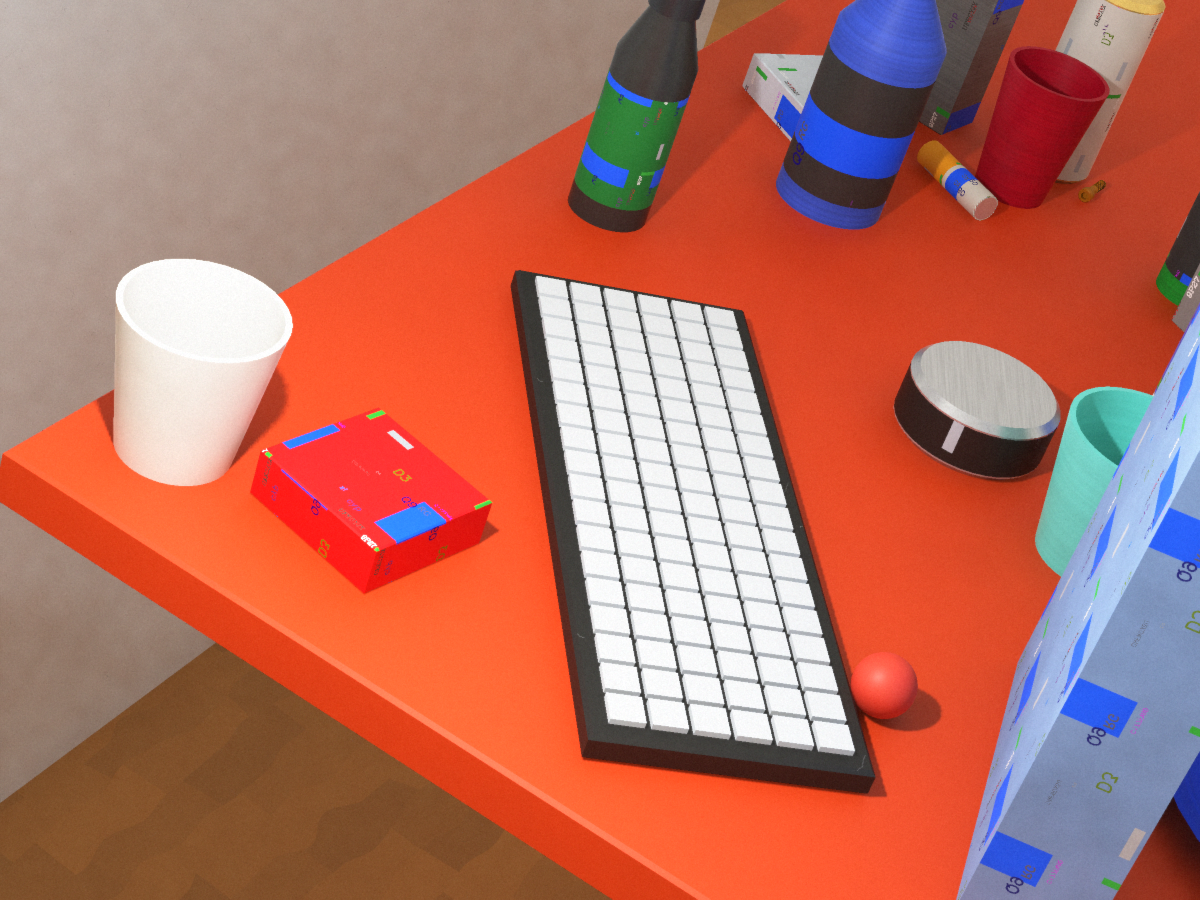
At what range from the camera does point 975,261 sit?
4.860 feet

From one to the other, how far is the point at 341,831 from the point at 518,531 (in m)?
1.123

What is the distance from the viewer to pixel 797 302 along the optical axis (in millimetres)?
1380

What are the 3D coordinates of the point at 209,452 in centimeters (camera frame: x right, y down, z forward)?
(-17.4, 0.1, 108.2)

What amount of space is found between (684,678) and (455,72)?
46.87 inches

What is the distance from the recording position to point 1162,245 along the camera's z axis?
5.158 ft

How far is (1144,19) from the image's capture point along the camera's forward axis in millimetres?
1530

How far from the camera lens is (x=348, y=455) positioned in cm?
110.2

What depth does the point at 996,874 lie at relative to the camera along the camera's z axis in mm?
995

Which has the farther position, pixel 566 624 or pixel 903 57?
pixel 903 57

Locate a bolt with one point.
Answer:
(1091, 191)

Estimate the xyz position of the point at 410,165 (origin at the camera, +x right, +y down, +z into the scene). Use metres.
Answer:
(-0.169, -0.254, 2.173)

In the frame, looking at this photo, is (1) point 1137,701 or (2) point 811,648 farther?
(2) point 811,648

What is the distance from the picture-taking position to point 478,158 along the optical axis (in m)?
2.301

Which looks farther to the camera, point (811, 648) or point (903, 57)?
point (903, 57)

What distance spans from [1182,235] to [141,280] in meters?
0.706

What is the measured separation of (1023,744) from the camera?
1014 millimetres

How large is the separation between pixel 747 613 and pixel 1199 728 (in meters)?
0.243

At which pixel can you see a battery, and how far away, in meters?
[957,180], 1.530 meters
